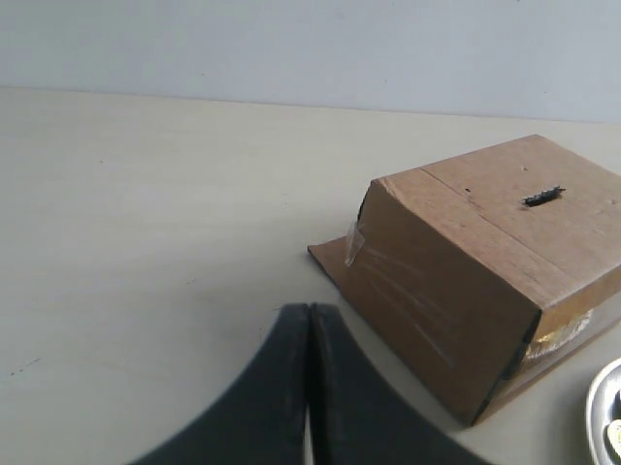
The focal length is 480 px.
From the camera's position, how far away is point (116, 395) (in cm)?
28.3

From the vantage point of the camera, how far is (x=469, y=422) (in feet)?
0.945

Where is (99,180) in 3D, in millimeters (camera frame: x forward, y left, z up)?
(461, 201, 29)

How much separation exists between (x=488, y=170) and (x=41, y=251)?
343mm

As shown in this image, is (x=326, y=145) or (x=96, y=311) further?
(x=326, y=145)

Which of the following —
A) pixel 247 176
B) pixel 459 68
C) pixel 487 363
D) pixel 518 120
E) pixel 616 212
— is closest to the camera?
pixel 487 363

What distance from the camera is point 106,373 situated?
0.964ft

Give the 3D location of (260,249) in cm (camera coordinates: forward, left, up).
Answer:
(40.6, 4.1, -3.3)

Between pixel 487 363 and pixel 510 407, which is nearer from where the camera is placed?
pixel 487 363

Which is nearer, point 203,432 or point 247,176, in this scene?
point 203,432

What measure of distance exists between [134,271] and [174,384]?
108 millimetres

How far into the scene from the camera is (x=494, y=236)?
275 millimetres

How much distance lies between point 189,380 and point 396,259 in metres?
0.150

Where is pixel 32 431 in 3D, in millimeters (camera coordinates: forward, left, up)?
(260, 149, -119)

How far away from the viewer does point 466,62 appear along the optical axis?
668mm

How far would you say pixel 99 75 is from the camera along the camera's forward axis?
0.611m

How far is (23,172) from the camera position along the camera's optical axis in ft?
1.500

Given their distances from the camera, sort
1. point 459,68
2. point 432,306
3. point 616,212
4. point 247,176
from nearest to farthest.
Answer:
point 432,306 → point 616,212 → point 247,176 → point 459,68

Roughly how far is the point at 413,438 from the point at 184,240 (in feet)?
1.176

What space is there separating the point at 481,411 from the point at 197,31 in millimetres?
518

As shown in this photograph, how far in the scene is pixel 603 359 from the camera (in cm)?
35.1

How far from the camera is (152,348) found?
0.313 meters

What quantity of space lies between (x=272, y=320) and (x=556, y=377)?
201mm
